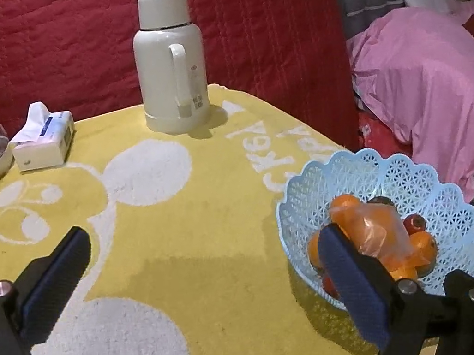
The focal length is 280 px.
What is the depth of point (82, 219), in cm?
32.6
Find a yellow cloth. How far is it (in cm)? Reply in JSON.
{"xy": [189, 265], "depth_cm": 26.0}
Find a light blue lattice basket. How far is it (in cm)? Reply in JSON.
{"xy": [362, 174], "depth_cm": 29.5}
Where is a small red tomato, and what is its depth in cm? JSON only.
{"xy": [415, 224], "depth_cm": 22.2}
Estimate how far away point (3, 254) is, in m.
0.272
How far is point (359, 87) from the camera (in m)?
1.232
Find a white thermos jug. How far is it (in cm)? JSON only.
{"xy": [169, 53], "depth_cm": 42.7}
